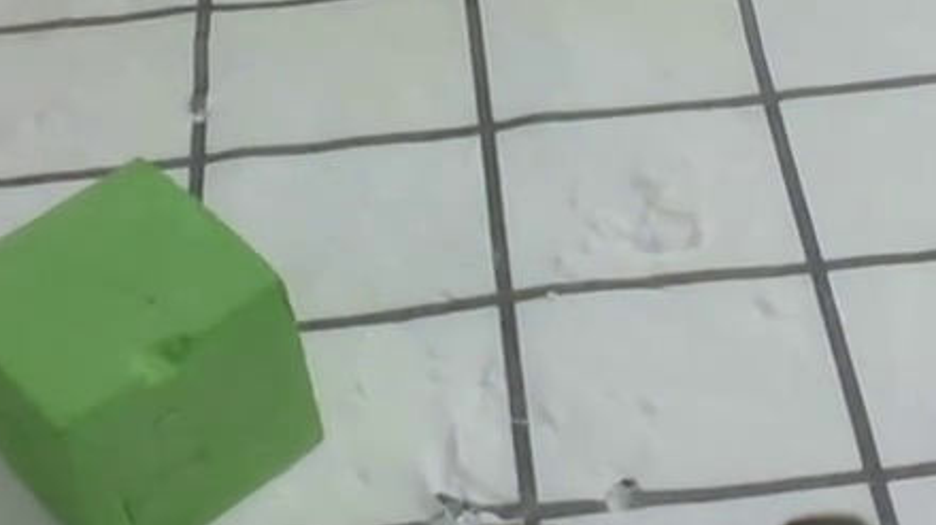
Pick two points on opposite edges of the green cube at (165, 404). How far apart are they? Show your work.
Actual span ~ 4.6 cm
Endpoints: (38, 217), (234, 505)
Apparent span = sqrt((234 - 38)**2 + (505 - 217)**2) = 348 px
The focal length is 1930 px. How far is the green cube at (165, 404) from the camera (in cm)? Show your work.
Distance = focal length * actual span / apparent span = 1930 * 4.6 / 348 = 25.5 cm
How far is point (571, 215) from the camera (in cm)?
30.0
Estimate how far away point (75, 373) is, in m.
0.237
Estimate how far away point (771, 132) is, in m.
0.311
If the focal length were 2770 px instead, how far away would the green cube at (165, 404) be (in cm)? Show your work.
Distance = focal length * actual span / apparent span = 2770 * 4.6 / 348 = 36.6 cm
